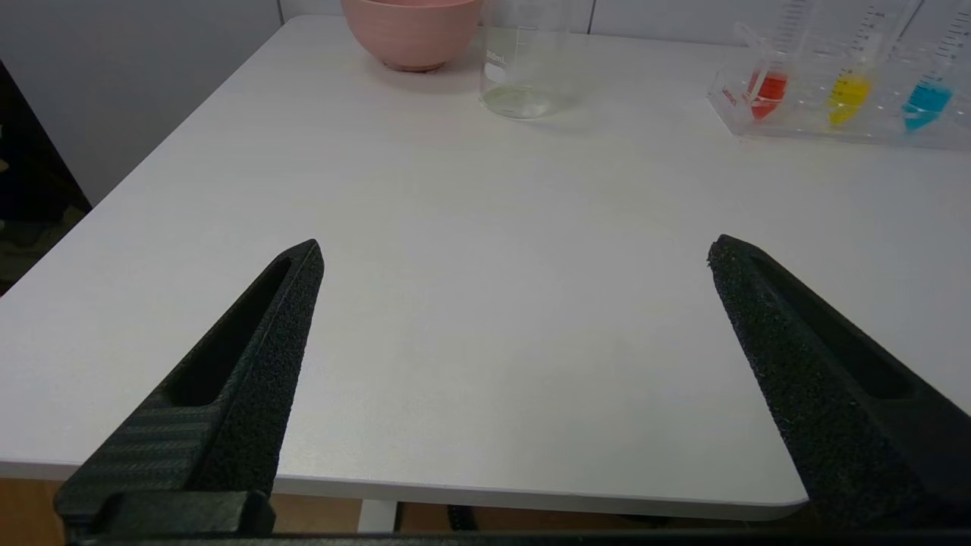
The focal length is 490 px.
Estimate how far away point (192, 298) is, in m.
0.28
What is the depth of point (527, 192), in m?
0.37
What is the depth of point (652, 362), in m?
0.26
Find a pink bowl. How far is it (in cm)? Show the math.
Position in the image: (416, 32)
Edges: (353, 35), (473, 35)
Span in the image = 473 - 353 = 120 px
Real span ~ 11.9 cm
Depth = focal length * real span / span in the image = 490 * 11.9 / 120 = 48.6 cm
